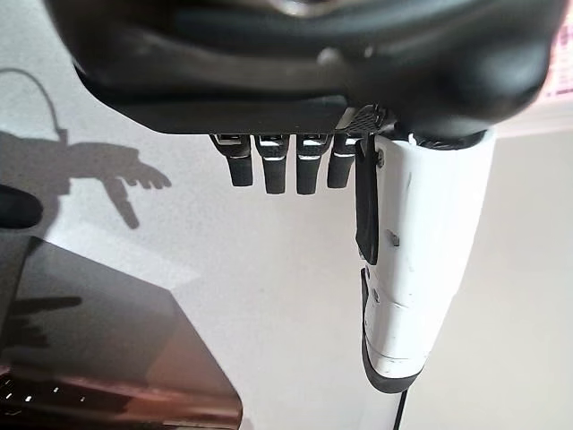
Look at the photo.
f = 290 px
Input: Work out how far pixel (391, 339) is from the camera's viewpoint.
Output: 77 mm
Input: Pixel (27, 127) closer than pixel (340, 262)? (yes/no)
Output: yes
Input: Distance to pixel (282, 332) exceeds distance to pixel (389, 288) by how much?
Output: 775 mm
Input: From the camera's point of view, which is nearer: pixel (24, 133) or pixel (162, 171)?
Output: pixel (24, 133)
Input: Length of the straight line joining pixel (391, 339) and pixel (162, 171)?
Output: 603 mm
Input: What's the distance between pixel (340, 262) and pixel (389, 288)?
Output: 973 mm
